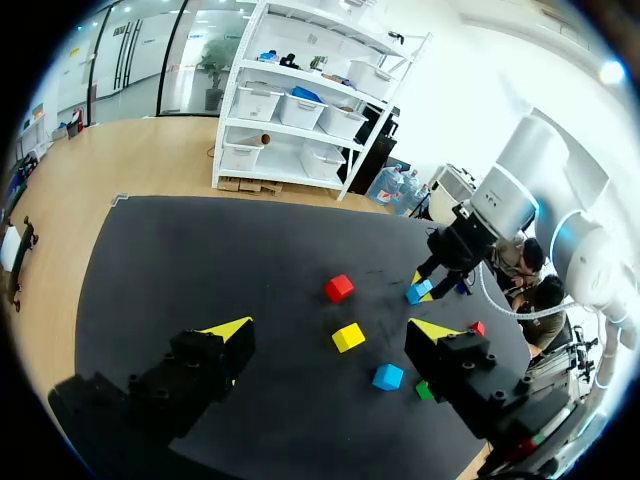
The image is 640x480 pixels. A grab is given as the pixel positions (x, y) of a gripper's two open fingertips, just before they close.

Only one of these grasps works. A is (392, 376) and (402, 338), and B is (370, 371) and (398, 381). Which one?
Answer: B

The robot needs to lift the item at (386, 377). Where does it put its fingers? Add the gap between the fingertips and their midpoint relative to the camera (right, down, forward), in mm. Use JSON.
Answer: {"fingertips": [[365, 373], [399, 386]], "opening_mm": 66, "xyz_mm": [80, 202, 258]}

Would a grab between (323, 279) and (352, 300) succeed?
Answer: Yes

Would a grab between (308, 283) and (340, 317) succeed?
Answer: No

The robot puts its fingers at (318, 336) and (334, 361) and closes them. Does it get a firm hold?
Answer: No

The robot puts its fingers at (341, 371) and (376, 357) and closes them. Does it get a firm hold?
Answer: No

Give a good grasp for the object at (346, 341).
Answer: [[336, 323], [356, 355]]

